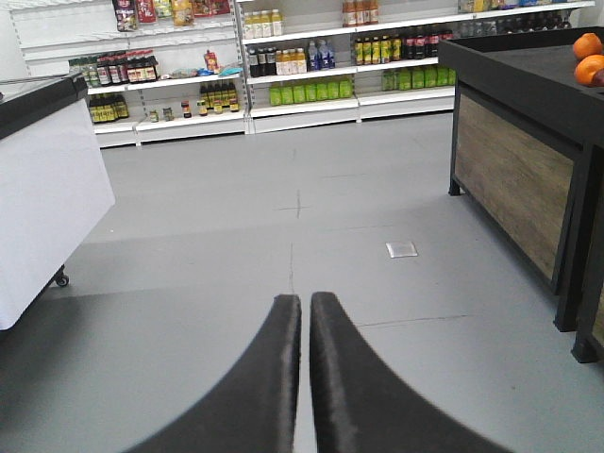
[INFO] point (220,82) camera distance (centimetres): 404
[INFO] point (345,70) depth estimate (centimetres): 381
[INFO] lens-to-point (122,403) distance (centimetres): 138
